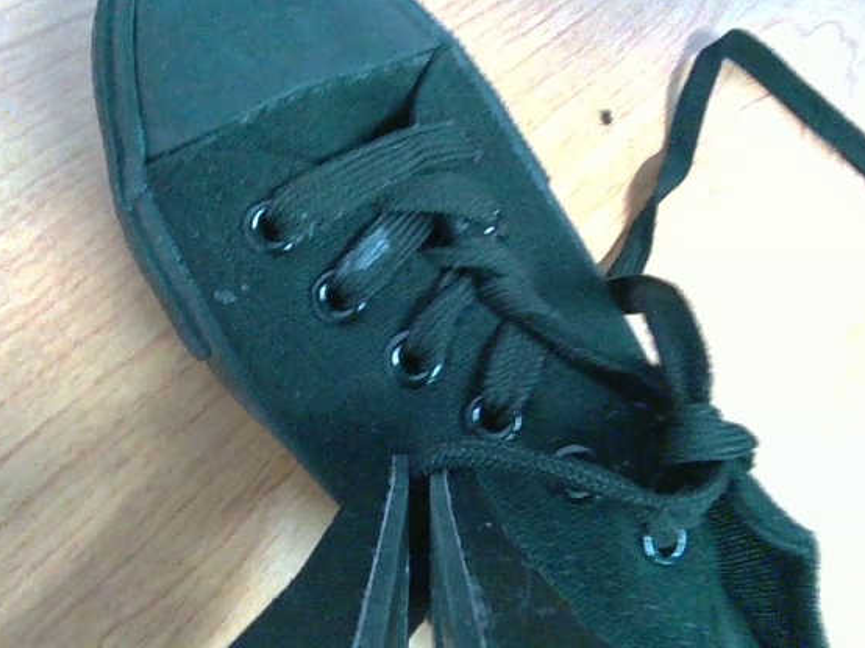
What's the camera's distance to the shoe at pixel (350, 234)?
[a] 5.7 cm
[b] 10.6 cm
[b]
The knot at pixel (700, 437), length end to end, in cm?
1.2 cm
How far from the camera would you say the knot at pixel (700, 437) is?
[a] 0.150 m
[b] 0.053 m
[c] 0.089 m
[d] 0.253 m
[c]
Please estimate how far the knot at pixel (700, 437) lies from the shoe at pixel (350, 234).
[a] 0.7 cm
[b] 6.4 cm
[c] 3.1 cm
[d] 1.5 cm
[b]
